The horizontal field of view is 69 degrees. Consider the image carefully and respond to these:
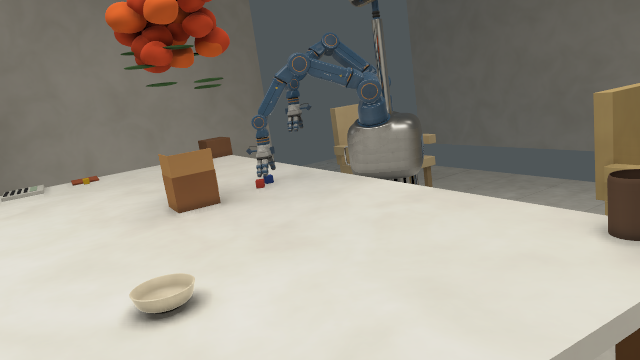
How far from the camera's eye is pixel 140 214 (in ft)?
6.122

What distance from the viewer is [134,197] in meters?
2.261

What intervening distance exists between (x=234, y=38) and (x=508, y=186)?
380.8cm

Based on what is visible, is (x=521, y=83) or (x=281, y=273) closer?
(x=281, y=273)

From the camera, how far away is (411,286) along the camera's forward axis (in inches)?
35.34

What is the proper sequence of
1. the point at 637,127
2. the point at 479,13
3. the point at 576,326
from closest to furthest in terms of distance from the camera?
the point at 576,326
the point at 637,127
the point at 479,13

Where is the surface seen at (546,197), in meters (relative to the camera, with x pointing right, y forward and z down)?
(1.912, 3.926, 0.148)

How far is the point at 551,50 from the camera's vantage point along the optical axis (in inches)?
220.98

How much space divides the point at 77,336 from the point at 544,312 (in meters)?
0.837

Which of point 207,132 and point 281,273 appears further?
point 207,132

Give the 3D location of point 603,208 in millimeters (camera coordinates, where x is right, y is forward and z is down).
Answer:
(2111, 3464, 212)

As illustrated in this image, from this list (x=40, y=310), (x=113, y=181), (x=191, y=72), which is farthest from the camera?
(x=191, y=72)

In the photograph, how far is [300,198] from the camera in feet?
5.752

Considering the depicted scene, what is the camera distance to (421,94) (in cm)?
769.3

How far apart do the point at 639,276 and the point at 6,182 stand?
223.15 inches

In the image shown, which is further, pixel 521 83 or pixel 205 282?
pixel 521 83

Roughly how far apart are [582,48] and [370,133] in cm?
437.3

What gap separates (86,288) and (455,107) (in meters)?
6.687

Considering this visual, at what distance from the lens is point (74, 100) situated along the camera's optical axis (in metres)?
5.177

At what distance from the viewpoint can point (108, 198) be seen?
233.5 centimetres

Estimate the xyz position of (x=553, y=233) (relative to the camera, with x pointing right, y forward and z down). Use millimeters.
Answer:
(533, 1062, 122)

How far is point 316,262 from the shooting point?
3.574 ft

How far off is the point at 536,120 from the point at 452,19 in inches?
77.59
